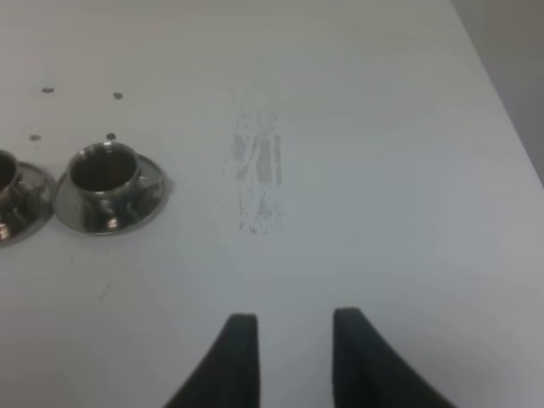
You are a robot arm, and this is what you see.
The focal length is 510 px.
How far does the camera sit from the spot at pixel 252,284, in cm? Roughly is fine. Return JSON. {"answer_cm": 40}
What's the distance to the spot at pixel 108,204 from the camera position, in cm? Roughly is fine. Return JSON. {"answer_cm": 42}
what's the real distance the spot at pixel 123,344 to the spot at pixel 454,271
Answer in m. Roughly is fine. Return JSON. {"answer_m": 0.26}
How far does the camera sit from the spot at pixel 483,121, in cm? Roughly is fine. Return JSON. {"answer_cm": 53}
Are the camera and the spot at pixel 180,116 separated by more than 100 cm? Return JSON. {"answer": false}
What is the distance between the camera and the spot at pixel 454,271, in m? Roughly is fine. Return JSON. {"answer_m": 0.42}
